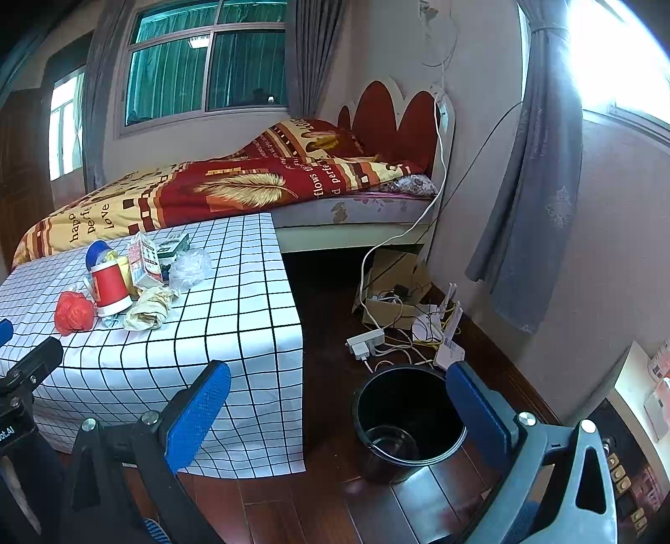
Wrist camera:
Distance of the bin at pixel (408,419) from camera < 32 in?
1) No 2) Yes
2
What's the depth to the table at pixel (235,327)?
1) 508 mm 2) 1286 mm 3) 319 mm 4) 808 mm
3
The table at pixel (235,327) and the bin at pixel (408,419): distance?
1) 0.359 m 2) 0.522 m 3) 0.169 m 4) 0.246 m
2
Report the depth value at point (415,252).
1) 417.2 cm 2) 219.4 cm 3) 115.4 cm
3
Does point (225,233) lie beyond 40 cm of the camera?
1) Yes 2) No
1
